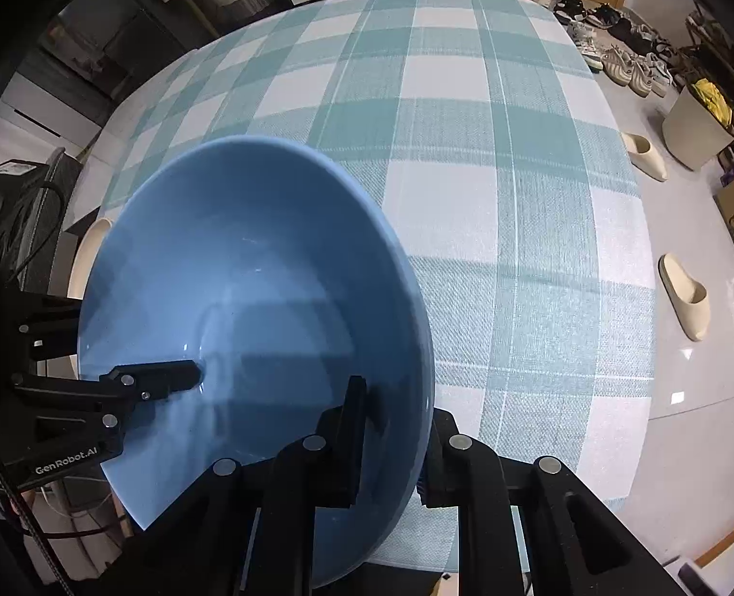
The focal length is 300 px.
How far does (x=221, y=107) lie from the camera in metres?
0.27

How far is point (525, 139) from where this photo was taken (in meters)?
0.17

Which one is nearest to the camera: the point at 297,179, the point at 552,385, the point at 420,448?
the point at 420,448

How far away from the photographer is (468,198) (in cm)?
17.5

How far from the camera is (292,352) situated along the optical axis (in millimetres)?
150

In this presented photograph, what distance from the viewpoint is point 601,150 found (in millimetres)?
155

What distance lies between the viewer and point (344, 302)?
13.6 centimetres

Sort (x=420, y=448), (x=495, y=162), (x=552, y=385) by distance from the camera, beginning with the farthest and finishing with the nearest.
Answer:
(x=495, y=162) → (x=552, y=385) → (x=420, y=448)

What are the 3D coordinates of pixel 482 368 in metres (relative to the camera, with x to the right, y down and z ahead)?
(0.065, 0.039, 0.155)

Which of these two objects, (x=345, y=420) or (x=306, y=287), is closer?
(x=345, y=420)

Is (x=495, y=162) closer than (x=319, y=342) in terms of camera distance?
No

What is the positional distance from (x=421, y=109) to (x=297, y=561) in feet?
0.86

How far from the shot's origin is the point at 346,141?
0.679ft

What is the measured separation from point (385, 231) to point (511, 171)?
14.7 cm

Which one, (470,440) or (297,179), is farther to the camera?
(297,179)

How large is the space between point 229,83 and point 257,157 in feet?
1.04

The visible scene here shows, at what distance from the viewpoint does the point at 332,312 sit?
14.4cm

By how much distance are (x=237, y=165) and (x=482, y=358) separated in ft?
0.52

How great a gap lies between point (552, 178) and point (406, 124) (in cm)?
11.5

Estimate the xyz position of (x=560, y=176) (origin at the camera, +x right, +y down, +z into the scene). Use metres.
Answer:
(0.133, -0.087, 0.161)

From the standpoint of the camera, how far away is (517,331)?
0.502ft

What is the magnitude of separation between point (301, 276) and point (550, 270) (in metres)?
0.14

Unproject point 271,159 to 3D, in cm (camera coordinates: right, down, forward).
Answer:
(-3.7, -5.3, 10.1)
